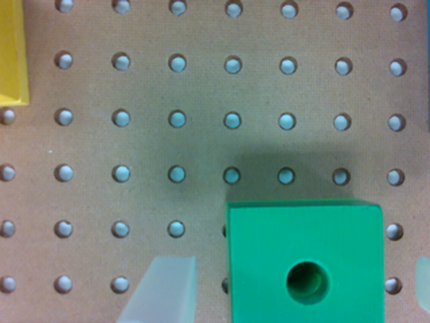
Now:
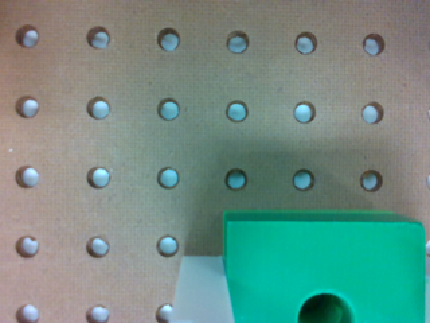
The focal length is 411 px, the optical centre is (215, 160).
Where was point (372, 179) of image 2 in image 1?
[342, 175]
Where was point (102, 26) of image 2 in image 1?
[124, 51]
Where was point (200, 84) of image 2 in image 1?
[203, 98]
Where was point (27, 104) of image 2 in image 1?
[63, 114]
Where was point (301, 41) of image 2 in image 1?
[285, 63]
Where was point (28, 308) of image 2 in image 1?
[64, 279]
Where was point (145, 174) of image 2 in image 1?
[158, 171]
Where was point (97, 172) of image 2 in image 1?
[119, 169]
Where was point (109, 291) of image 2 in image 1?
[129, 265]
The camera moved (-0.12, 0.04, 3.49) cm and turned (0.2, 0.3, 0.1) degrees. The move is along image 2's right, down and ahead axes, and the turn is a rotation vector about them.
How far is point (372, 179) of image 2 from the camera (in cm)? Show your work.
Same point in image 1: (342, 175)
Lens distortion: small
With the camera's turn undone = (342, 175) rotated by (-0.2, -0.3, -0.1) degrees = (340, 176)
Parallax in x = 340 − 372 = -32 px
Pixels from centre = 340 − 215 = 125 px
Depth = (focal length × move right − pixels from centre × move ahead) / parallax = (411 × (-0.12) − 125 × 3.49) / (-32) = (-49.32 − 436.25) / (-32) = -485.57 / (-32) = 15.2 cm
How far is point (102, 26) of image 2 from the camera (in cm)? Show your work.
Same point in image 1: (124, 51)
Lens distortion: small
With the camera's turn undone = (124, 51) rotated by (-0.2, -0.3, -0.1) degrees = (122, 53)
Parallax in y = 53 − 26 = 27 px
Pixels from centre = 53 − 160 = -107 px
Depth = (focal length × move down − pixels from centre × move ahead) / parallax = (411 × 0.04 − (-107) × 3.49) / 27 = (16.44 − (-373.43)) / 27 = 389.87 / 27 = 14.4 cm
